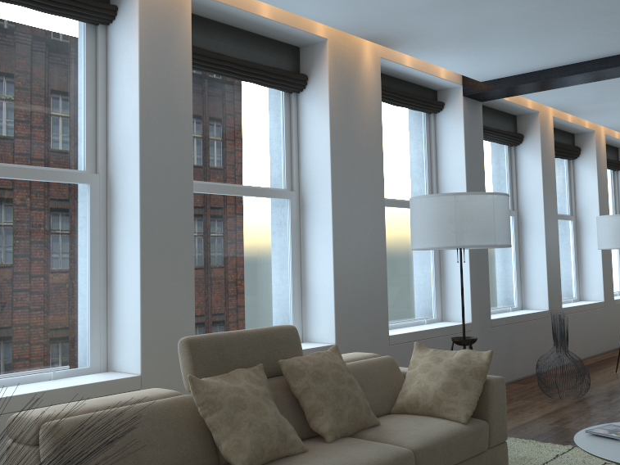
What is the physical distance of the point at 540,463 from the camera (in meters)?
4.50

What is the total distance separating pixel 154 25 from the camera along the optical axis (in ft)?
14.1

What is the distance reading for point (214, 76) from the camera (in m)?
5.14

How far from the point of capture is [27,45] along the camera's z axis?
4.08 metres

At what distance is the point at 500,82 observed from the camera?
6.86m

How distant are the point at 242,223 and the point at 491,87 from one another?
10.1 ft

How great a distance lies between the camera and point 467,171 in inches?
280

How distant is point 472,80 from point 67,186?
4.31 meters

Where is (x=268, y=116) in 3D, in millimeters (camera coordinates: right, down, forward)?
(-320, -888, 5541)

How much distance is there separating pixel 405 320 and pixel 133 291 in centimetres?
314

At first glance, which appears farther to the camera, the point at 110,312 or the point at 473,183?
the point at 473,183

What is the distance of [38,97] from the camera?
4.12m

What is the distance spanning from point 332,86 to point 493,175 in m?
3.41

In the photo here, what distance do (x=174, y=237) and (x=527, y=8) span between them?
2858mm

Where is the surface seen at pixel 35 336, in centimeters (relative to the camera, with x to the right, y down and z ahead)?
(-150, 57, 401)

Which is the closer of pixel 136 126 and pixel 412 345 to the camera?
pixel 136 126

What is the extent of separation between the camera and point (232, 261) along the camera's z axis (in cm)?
514

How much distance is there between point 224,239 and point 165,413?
2.03 metres

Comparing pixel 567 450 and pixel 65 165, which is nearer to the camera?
pixel 65 165

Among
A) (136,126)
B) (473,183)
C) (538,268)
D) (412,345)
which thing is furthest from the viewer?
(538,268)

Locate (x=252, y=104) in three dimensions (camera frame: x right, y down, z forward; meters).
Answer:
(-0.43, -0.96, 5.42)

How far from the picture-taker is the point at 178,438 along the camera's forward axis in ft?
10.4

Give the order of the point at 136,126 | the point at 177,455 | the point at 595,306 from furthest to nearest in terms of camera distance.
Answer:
the point at 595,306 → the point at 136,126 → the point at 177,455
